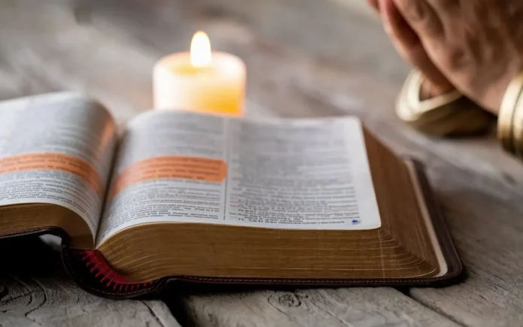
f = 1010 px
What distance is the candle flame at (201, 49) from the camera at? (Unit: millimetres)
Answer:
It's 698 millimeters away.
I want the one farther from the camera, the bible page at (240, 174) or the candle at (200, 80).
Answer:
That's the candle.
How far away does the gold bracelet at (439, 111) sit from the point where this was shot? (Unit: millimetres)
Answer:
About 686 millimeters.
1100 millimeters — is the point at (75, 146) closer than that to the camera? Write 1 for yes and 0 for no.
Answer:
1
